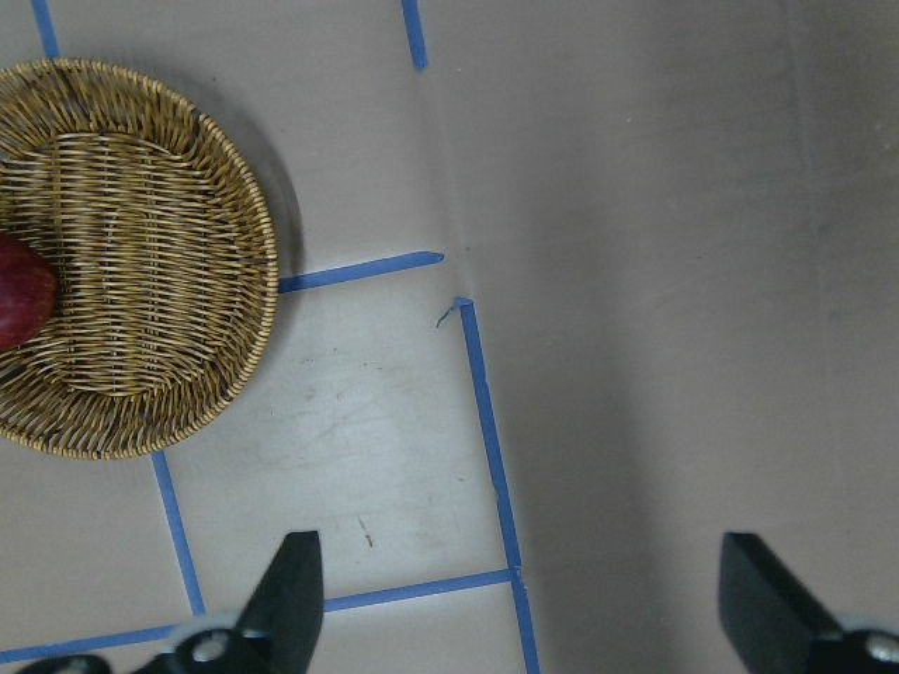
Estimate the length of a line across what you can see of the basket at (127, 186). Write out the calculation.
Real size ≈ 23.9 cm
Edge pixels: (139, 75), (139, 454)
Apparent size = 454 − 75 = 379 px
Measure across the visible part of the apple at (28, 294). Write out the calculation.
Real size ≈ 6.0 cm
Edge pixels: (28, 246), (28, 340)
Apparent size = 340 − 246 = 94 px
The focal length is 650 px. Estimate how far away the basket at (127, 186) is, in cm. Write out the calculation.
Distance from the camera = focal length × real size ÷ apparent size = 650 × 23.9 ÷ 379 = 41.0 cm
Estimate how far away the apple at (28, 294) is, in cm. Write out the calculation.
Distance from the camera = focal length × real size ÷ apparent size = 650 × 6.0 ÷ 94 = 41.5 cm
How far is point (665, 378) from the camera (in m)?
0.452
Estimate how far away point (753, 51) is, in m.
0.422
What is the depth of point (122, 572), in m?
0.478
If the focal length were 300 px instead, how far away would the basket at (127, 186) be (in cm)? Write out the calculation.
Distance from the camera = focal length × real size ÷ apparent size = 300 × 23.9 ÷ 379 = 18.9 cm
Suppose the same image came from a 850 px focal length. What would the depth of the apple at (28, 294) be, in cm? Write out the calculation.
Distance from the camera = focal length × real size ÷ apparent size = 850 × 6.0 ÷ 94 = 54.3 cm
